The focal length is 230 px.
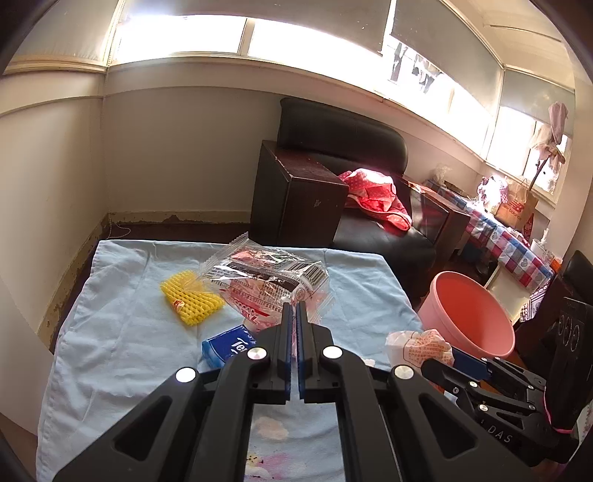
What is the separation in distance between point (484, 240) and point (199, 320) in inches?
67.96

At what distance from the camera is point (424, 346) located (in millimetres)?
153

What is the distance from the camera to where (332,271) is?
38.5 centimetres

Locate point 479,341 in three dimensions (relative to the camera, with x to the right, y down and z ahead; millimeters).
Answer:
(416, 201, 359)

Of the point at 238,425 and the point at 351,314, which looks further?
the point at 351,314

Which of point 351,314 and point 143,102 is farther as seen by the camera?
point 143,102

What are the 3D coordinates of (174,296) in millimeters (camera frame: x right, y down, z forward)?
(-151, 56, 257)

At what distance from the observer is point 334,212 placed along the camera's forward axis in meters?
0.673

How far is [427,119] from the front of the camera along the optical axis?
1.234 metres

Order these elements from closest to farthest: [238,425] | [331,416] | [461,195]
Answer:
1. [238,425]
2. [331,416]
3. [461,195]

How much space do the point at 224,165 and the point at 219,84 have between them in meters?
0.466

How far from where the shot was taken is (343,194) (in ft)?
2.124

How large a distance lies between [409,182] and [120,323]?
50.16 inches

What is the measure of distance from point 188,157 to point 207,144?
0.126 metres

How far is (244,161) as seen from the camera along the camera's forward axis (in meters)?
1.189

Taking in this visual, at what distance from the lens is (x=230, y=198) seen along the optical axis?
131.7 centimetres

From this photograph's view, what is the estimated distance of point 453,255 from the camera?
173.2 centimetres

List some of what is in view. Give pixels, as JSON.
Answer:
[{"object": "clear wrapper", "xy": [267, 281]}]
